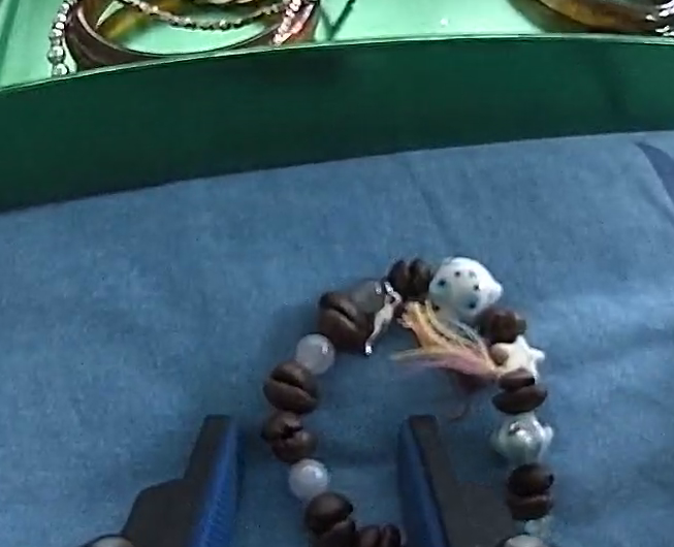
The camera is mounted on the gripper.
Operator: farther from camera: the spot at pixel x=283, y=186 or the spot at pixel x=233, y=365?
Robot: The spot at pixel x=283, y=186
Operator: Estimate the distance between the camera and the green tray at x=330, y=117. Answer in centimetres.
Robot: Roughly 14.1 centimetres
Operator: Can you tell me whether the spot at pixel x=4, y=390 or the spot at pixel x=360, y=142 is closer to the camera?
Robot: The spot at pixel x=4, y=390
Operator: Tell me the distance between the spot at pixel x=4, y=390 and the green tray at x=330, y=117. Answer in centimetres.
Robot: Roughly 9.3 centimetres
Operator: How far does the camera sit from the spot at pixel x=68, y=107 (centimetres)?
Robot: Roughly 12.1 centimetres
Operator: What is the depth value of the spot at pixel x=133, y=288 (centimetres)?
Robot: Roughly 13.1 centimetres
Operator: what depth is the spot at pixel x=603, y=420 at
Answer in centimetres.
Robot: Roughly 12.1 centimetres
